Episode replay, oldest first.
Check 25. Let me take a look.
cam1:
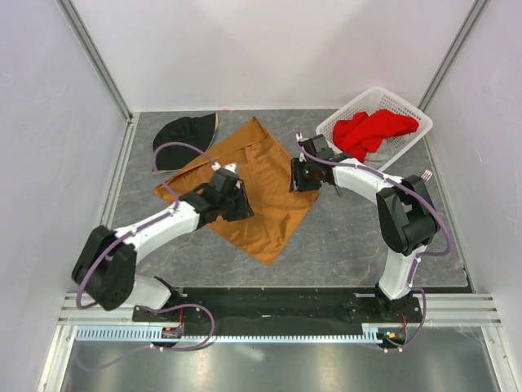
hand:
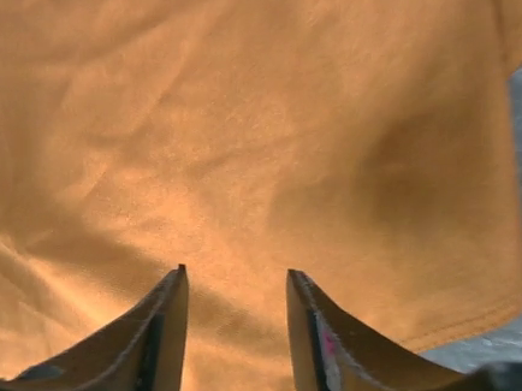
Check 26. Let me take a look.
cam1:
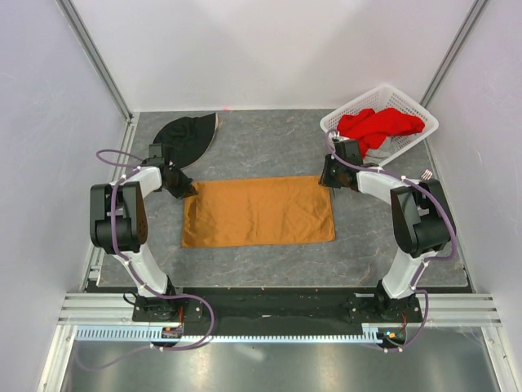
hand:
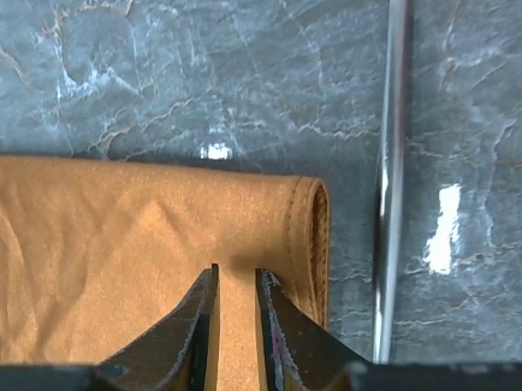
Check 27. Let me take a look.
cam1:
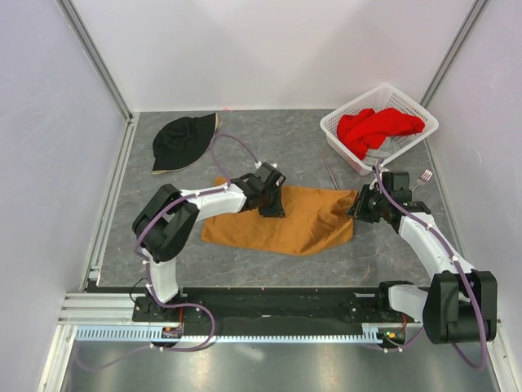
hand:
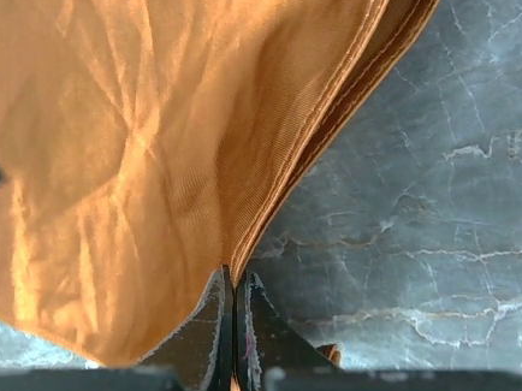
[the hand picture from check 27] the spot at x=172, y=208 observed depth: 23.9 centimetres
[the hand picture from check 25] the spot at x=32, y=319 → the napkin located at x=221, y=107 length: 15.8 centimetres
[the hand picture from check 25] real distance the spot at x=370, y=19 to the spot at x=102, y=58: 10.3 centimetres
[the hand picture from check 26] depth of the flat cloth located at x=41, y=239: 19.2 centimetres
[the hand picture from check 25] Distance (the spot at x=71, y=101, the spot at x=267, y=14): 9.1 centimetres
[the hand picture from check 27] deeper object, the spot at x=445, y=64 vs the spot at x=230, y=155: the spot at x=230, y=155
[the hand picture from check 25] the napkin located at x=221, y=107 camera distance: 17.9 centimetres
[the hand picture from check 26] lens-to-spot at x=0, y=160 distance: 19.1 centimetres
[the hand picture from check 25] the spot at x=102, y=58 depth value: 18.7 centimetres
